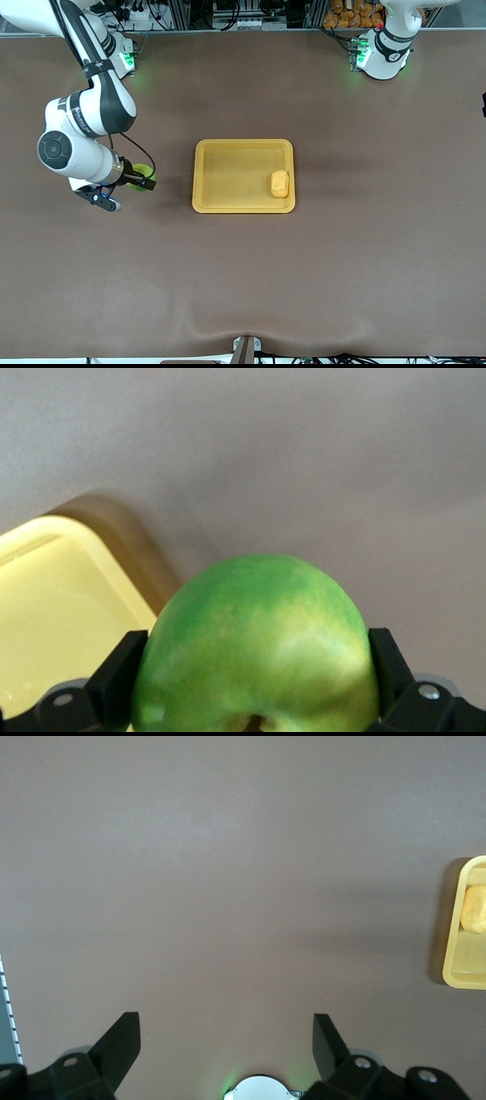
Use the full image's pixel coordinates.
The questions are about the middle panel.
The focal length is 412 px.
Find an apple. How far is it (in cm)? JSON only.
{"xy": [257, 653], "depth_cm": 11.2}
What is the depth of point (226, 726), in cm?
11.4
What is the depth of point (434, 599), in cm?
32.8
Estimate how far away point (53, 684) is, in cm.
35.4
